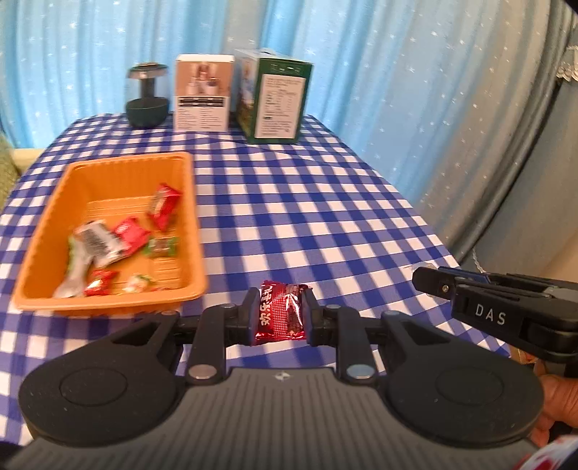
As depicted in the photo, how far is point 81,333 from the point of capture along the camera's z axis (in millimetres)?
218

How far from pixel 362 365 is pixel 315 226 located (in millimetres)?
364

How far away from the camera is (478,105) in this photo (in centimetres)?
83.9

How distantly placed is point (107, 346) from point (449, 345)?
10.1 centimetres

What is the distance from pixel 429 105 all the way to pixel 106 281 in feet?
3.572

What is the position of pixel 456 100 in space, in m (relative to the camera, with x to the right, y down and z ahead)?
(0.702, -0.517, 0.829)

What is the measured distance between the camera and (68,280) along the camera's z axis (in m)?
0.235

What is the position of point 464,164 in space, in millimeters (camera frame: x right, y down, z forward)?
(833, -294, 1010)

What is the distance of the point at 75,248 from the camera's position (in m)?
0.264

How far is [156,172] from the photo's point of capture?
0.390m

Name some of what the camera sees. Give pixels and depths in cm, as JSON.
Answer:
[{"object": "checked tablecloth", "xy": [325, 224], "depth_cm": 42.8}]

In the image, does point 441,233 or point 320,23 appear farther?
point 441,233

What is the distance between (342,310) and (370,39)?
94.5cm

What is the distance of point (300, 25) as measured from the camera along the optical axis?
2.162ft

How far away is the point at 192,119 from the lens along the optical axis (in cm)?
59.1

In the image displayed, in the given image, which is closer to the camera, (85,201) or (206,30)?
(85,201)

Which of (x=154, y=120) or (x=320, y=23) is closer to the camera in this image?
(x=154, y=120)

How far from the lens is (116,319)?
24.5 cm
